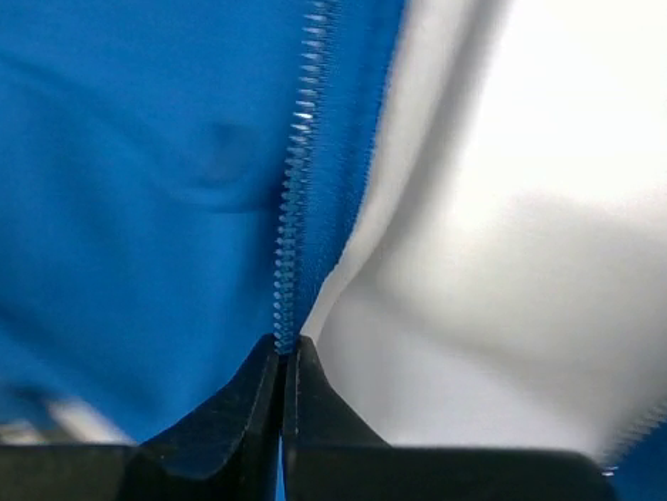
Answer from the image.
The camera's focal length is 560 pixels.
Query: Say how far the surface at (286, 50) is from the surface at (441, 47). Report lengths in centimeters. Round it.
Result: About 4 cm, straight-line.
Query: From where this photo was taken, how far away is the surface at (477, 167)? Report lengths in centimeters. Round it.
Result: It's 13 cm away.
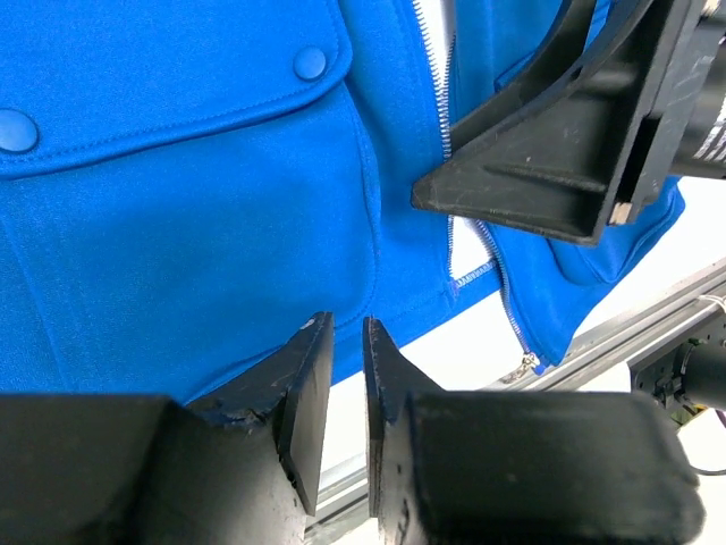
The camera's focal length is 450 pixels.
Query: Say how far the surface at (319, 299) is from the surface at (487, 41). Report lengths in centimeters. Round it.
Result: About 18 cm, straight-line.
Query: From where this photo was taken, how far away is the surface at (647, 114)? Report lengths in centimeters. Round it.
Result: It's 16 cm away.
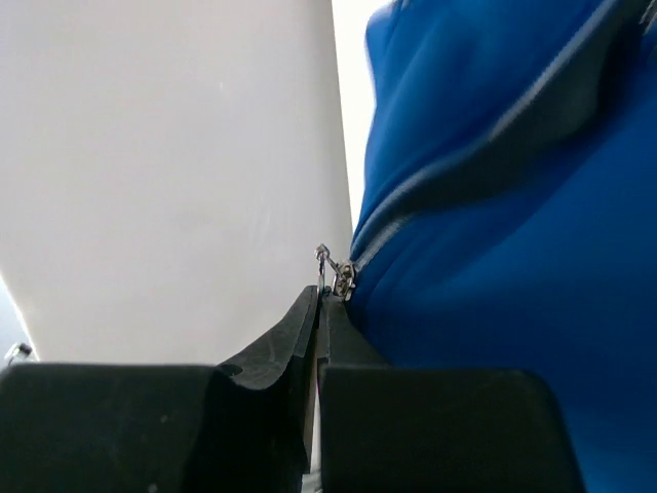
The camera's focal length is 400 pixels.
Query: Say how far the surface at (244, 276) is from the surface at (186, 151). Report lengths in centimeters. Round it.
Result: About 23 cm, straight-line.
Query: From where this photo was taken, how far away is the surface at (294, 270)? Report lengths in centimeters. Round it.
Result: It's 74 cm away.
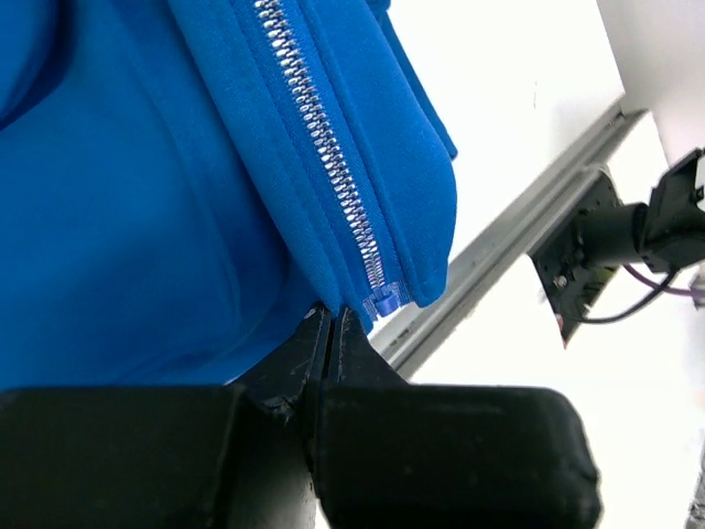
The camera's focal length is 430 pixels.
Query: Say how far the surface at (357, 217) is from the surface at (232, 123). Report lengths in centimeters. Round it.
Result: About 5 cm, straight-line.
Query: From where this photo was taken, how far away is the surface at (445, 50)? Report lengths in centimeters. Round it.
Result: It's 38 cm away.
